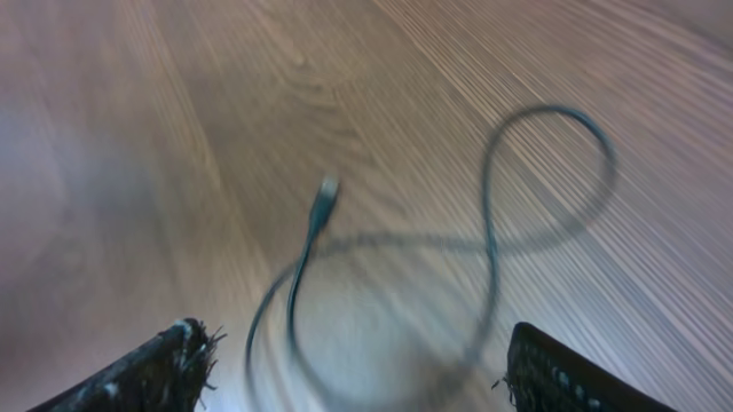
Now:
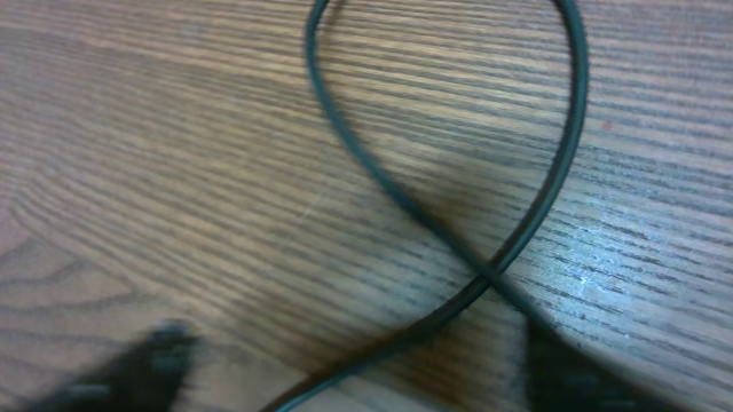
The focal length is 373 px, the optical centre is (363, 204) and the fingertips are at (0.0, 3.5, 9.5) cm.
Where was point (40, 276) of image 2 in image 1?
[333, 128]
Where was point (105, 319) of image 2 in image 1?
[352, 163]
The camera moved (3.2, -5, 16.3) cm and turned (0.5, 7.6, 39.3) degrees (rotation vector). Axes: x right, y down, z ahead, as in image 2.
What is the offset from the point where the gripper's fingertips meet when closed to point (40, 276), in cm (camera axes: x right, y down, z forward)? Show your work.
Match in image 1: (333, 128)
Lens distortion: small
With the camera's turn undone = (333, 128) rotated by (-0.5, -7.6, -39.3) degrees = (244, 183)
Disparity in x = 244 - 40 = 204 px
Pixels from centre = 244 - 363 = -119 px
Depth = (focal length * move right - pixels from centre * move ahead) / disparity = (373 * 3.2 - (-119) * 16.3) / 204 = (1193.6 - (-1939.7)) / 204 = 3133.3 / 204 = 15.4 cm
Right of the camera ≈ -13.5 cm
Down from the camera ≈ 3.0 cm
Offset = (right, down, depth) - fingertips = (-13.5, 3.0, 15.4) - (0.0, 3.5, 9.5) = (-13.5, -0.5, 5.9) cm
Is that point where the fingertips would close? no
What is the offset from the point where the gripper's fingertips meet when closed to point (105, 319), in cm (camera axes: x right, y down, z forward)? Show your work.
Match in image 1: (352, 163)
Lens distortion: small
With the camera's turn undone = (352, 163) rotated by (-0.5, -7.6, -39.3) degrees = (283, 198)
Disparity in x = 283 - 105 = 178 px
Pixels from centre = 283 - 363 = -80 px
Depth = (focal length * move right - pixels from centre * move ahead) / disparity = (373 * 3.2 - (-80) * 16.3) / 178 = (1193.6 - (-1304)) / 178 = 2497.6 / 178 = 14.0 cm
Right of the camera = (x - centre x) * depth / focal length = (105 - 363) * 14.0 / 373 = -9.7 cm
Down from the camera = (y - centre y) * depth / focal length = (319 - 204) * 14.0 / 373 = 4.3 cm
Offset = (right, down, depth) - fingertips = (-9.7, 4.3, 14.0) - (0.0, 3.5, 9.5) = (-9.7, 0.8, 4.5) cm
Is that point where the fingertips would close? no
